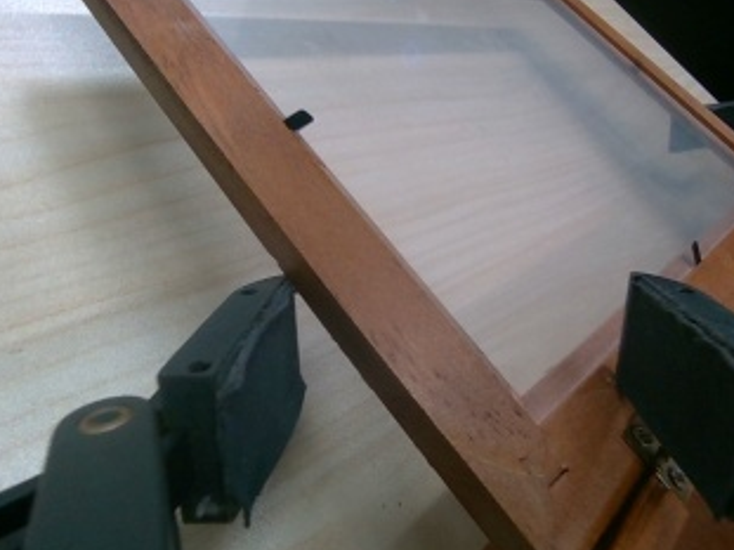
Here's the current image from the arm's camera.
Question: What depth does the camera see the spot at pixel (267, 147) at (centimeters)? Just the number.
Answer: 10.1

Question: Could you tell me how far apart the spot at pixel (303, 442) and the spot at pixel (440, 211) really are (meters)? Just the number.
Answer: 0.101

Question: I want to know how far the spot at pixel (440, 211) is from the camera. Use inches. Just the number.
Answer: 7.3

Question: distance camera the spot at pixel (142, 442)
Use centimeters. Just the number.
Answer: 6.2

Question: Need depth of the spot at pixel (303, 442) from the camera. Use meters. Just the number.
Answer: 0.119

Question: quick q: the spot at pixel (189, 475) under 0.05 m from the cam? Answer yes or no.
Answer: No.

